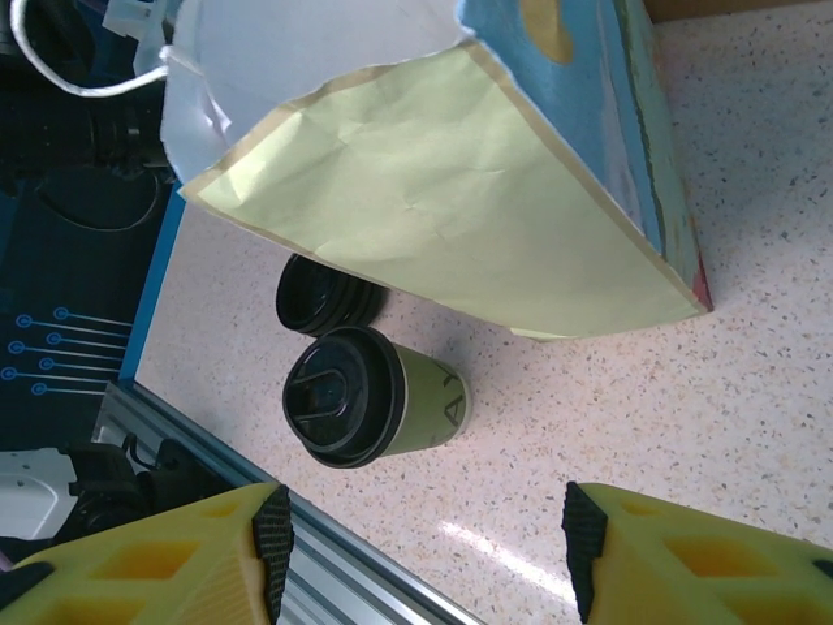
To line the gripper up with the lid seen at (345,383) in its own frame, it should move 0.05 meters to the left and 0.10 meters down.
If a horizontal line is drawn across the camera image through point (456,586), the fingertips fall above it.
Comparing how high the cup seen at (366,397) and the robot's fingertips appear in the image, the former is higher.
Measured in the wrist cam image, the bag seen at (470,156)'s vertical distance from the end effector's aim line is 0.05 meters up.
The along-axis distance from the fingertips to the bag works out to 0.08 meters.
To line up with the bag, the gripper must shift right.
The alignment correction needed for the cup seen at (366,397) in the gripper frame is 0.03 meters to the left and 0.10 meters down.
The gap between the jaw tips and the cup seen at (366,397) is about 0.20 meters.
